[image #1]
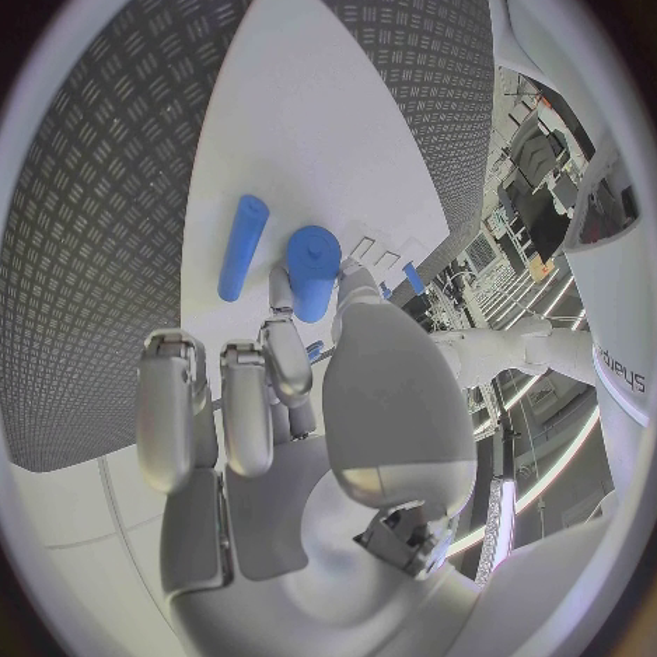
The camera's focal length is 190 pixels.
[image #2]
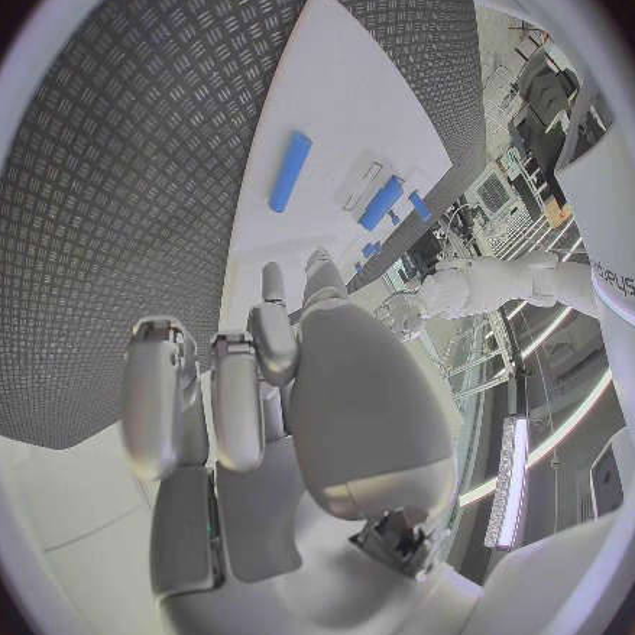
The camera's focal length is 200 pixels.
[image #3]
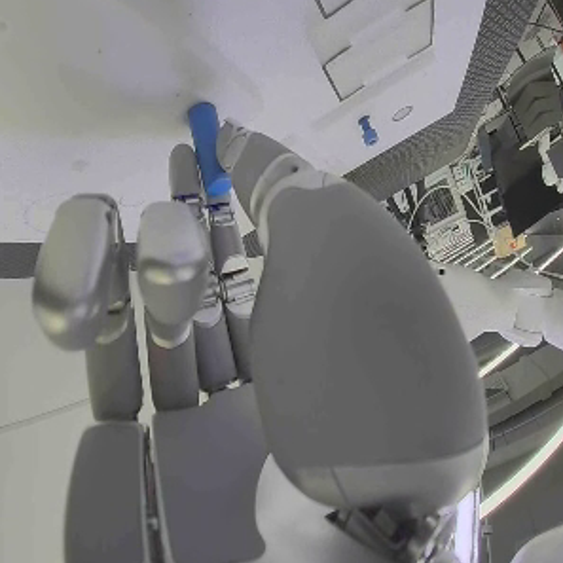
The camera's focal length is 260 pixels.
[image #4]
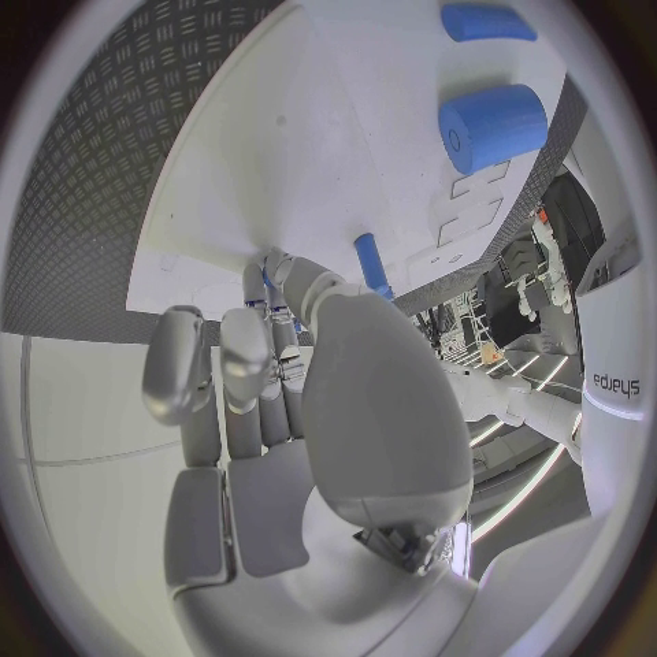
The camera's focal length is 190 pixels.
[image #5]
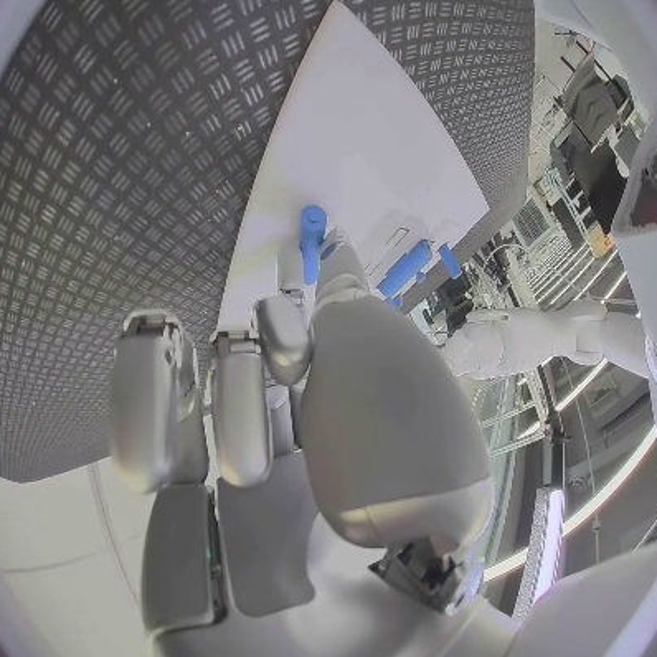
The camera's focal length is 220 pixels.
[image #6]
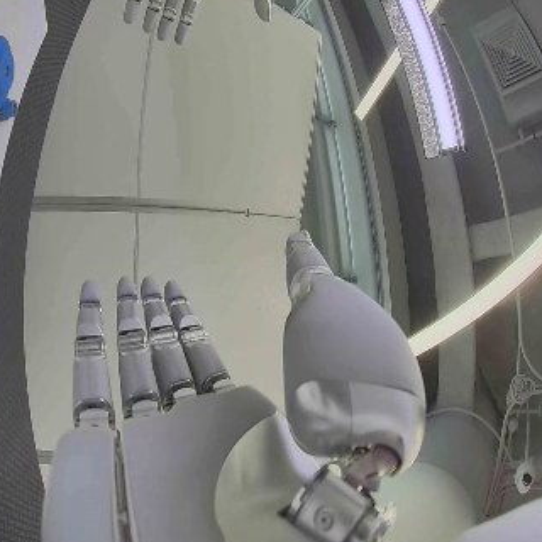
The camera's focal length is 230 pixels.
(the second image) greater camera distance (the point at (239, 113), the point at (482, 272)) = The point at (482, 272)
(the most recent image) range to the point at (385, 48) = 1540mm
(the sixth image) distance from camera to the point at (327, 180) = 2115mm
